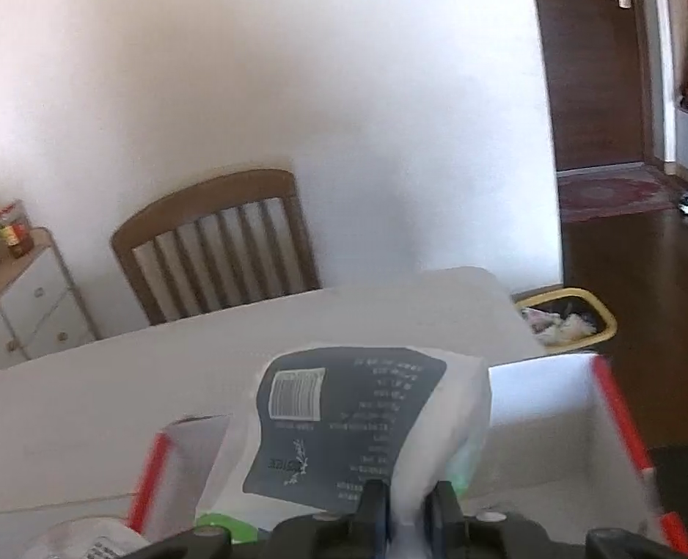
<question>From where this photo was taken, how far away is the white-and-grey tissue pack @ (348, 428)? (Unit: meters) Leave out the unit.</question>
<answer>0.16</answer>
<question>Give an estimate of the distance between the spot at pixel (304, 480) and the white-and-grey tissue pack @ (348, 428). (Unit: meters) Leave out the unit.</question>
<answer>0.03</answer>
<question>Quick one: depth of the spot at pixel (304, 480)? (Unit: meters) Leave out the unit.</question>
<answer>0.17</answer>
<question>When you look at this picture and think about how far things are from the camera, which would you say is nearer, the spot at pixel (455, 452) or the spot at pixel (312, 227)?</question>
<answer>spot at pixel (455, 452)</answer>
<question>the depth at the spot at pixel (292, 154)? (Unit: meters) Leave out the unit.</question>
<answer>1.24</answer>
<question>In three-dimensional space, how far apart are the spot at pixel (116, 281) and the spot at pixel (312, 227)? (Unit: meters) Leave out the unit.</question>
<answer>0.55</answer>
